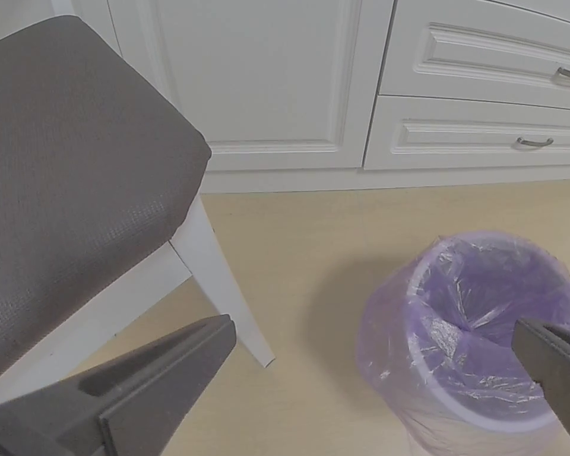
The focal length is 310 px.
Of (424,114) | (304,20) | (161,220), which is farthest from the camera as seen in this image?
(424,114)

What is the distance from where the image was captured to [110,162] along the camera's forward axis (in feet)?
0.450

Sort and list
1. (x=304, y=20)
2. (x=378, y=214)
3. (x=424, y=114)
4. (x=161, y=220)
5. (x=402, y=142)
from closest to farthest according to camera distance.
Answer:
1. (x=161, y=220)
2. (x=304, y=20)
3. (x=424, y=114)
4. (x=402, y=142)
5. (x=378, y=214)

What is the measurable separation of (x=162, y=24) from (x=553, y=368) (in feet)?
1.667

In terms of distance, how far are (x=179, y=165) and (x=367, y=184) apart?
573mm

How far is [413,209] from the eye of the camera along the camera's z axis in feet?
2.111

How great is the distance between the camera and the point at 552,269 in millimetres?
286

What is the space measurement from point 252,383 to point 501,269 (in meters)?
0.405

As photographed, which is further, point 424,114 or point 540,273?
point 424,114

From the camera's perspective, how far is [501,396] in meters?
0.215

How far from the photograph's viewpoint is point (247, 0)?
0.342 meters

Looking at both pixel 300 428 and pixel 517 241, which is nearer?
pixel 517 241

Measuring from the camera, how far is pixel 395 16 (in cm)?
34.0

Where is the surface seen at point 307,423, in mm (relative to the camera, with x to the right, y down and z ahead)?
(19, 299, 444)

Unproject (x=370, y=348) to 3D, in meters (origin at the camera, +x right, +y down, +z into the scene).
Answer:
(0.084, 0.130, 0.314)

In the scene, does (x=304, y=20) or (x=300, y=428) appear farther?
(x=300, y=428)

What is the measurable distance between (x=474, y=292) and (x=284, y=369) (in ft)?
1.035

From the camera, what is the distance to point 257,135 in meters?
0.540

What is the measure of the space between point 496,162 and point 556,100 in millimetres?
201

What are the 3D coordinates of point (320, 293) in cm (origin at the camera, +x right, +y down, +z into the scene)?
(6.1, 11.9, 55.9)

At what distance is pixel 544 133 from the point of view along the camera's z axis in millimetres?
498

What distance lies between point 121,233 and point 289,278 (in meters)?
0.471

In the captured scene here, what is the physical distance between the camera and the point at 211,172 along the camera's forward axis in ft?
2.091
